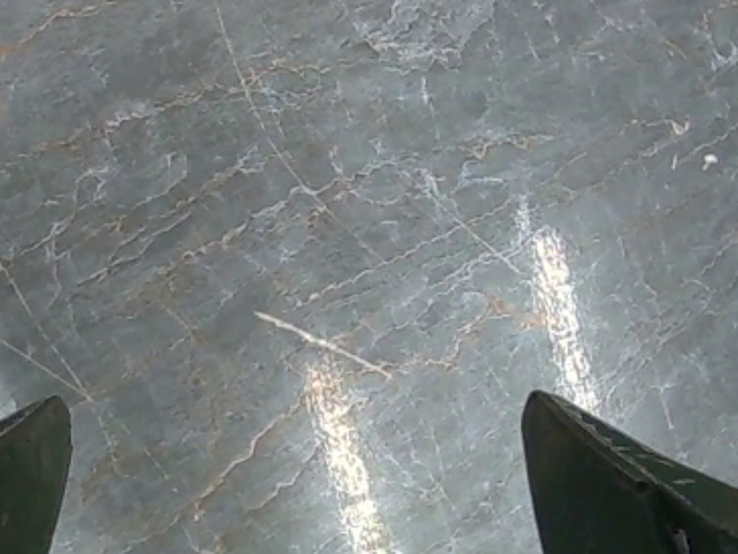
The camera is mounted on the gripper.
which farther the spot at pixel <15, 550> or the spot at pixel <347, 11>: The spot at pixel <347, 11>.
the spot at pixel <443, 323> camera range: 36 centimeters.
est. distance the spot at pixel <451, 439> to the spot at pixel <159, 122>: 19 centimeters.
the spot at pixel <159, 122> camera depth: 32 centimeters.
